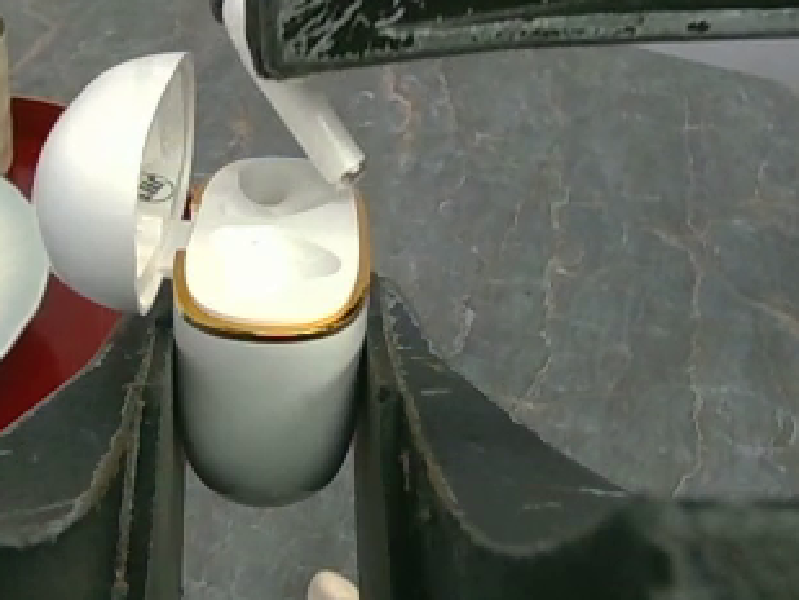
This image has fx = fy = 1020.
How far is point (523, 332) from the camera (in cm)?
48.1
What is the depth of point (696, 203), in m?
0.58
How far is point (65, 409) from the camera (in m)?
0.10
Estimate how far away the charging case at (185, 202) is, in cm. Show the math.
Physical span: about 5.2 cm
Opposite edges: (96, 77), (350, 436)
Span in pixels = sqrt((350 - 96)^2 + (436 - 77)^2) = 440 px
Depth = focal length * physical span / span in pixels = 1020 * 5.2 / 440 = 12.1 cm
